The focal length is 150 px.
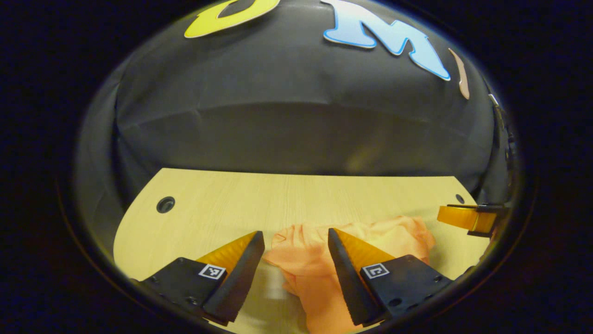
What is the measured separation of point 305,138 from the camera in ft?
1.00

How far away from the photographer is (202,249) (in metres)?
0.20

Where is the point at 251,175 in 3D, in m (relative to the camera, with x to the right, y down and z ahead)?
(-0.121, 0.016, 0.388)

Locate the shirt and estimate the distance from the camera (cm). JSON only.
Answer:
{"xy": [319, 273], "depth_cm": 17.4}

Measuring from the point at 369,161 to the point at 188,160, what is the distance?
47.3cm

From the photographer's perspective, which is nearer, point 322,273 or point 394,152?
point 322,273

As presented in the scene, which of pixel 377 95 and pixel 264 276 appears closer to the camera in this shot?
pixel 264 276

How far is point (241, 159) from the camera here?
1.088ft

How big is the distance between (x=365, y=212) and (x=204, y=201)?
38.5cm

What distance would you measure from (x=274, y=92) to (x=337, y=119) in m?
0.14

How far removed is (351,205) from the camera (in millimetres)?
323

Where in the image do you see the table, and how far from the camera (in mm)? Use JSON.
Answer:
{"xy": [296, 199], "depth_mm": 336}

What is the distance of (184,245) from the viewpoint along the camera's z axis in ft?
0.64

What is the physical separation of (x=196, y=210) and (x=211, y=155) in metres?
0.16

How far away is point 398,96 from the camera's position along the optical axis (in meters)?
0.24

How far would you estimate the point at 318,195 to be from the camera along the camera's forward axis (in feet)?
1.14

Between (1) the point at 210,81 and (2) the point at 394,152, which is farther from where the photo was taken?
(2) the point at 394,152

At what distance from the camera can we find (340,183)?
1.225 feet

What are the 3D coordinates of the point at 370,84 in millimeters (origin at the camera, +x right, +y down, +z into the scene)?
(154, -203, 232)
